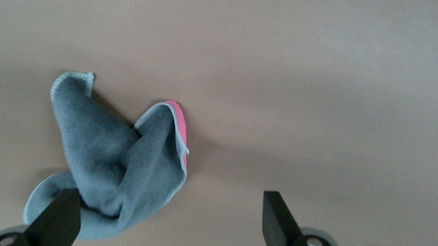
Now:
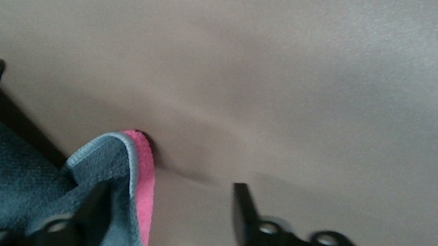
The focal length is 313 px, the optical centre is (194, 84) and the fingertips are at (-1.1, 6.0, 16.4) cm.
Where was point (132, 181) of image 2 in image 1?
[175, 125]
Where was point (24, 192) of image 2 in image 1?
[119, 139]
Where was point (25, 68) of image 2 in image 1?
[107, 76]
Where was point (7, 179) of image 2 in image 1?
[111, 132]
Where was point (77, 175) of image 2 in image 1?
[141, 131]
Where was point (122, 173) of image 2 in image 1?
[168, 123]
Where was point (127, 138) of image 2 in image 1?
[168, 103]
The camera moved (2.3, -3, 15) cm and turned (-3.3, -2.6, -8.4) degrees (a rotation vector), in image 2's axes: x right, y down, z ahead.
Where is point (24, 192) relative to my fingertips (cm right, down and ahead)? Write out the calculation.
Same point in image 1: (119, 139)
Lens distortion: small
Without the rotation = (119, 139) rotated by (3.3, 2.6, 8.4) degrees = (129, 110)
Disparity in x = 129 - 24 = 105 px
Pixels from centre = 129 - 194 = -65 px
Depth = (focal length × move right - pixels from centre × move ahead) / disparity = (313 × 2.3 - (-65) × 15) / 105 = (719.9 - (-975)) / 105 = 1694.9 / 105 = 16.1 cm
Right of the camera = (x - centre x) × depth / focal length = (24 - 194) × 16.1 / 313 = -8.7 cm
Down from the camera = (y - centre y) × depth / focal length = (192 - 84) × 16.1 / 313 = 5.6 cm
From the fingertips = (right, down, depth) - fingertips = (-8.7, 5.6, 16.1) - (-1.1, 6.0, 16.4) = (-7.6, -0.4, -0.3) cm
Between the fingers? no
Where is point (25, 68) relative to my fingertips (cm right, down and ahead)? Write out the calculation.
Same point in image 1: (107, 76)
Lens distortion: small
Without the rotation = (107, 76) rotated by (3.3, 2.6, 8.4) degrees = (125, 47)
Disparity in x = 125 - 25 = 100 px
Pixels from centre = 125 - 194 = -69 px
Depth = (focal length × move right - pixels from centre × move ahead) / disparity = (313 × 2.3 - (-69) × 15) / 100 = (719.9 - (-1035)) / 100 = 1754.9 / 100 = 17.5 cm
Right of the camera = (x - centre x) × depth / focal length = (25 - 194) × 17.5 / 313 = -9.4 cm
Down from the camera = (y - centre y) × depth / focal length = (68 - 84) × 17.5 / 313 = -0.9 cm
From the fingertips = (right, down, depth) - fingertips = (-9.4, -0.9, 17.5) - (-1.1, 6.0, 16.4) = (-8.3, -6.9, 1.1) cm
Between the fingers? no
